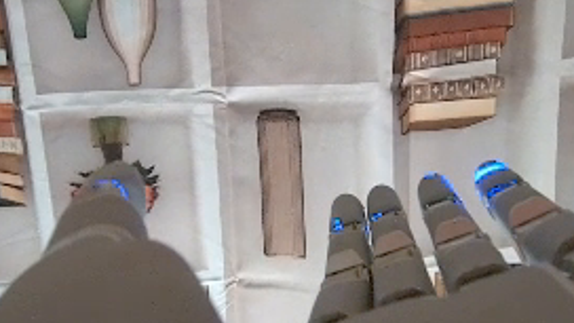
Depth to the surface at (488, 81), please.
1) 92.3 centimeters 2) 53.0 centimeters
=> 2
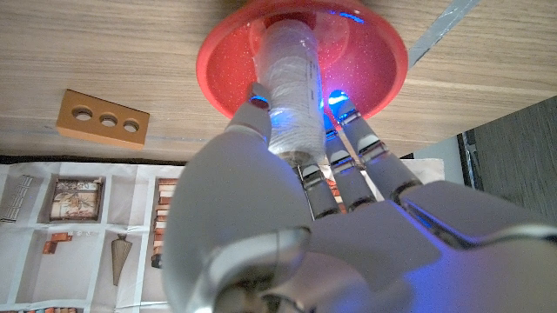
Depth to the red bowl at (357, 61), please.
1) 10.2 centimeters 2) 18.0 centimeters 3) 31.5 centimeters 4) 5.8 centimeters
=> 2
